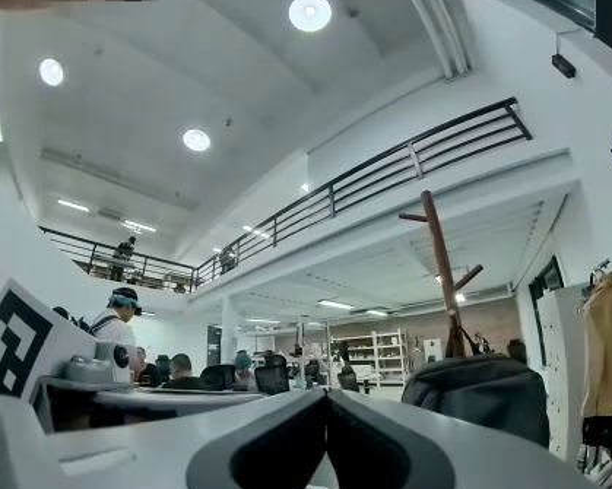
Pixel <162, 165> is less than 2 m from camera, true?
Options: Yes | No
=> No
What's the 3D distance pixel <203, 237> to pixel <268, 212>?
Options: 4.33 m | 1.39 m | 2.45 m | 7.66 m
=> 2.45 m
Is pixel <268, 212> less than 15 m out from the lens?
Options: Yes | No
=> Yes
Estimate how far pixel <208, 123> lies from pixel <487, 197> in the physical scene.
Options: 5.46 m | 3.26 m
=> 5.46 m
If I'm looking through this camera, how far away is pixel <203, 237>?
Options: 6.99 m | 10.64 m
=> 6.99 m
